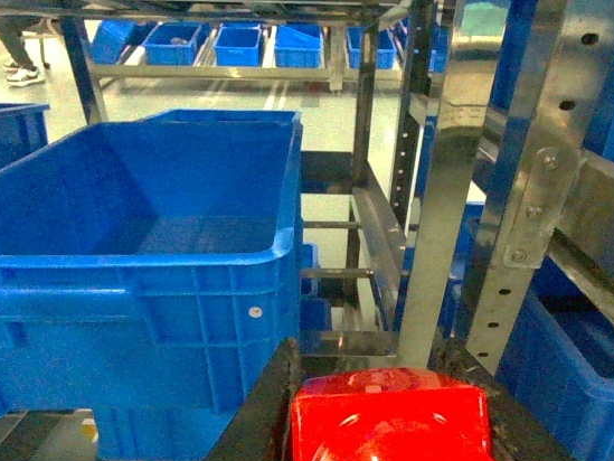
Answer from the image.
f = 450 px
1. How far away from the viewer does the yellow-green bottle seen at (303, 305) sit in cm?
Can't see any yellow-green bottle
2. Tell me the distance from the viewpoint to the spot at pixel (52, 279). Measure in cm.
Approx. 31.5 centimetres
3. Is the shelf seen at (451, 178) nearer than 73 centimetres to the camera or not?
Yep
4. Estimate how far from the lens the spot at pixel (198, 389) is. Measure in cm.
Approx. 37.4 centimetres
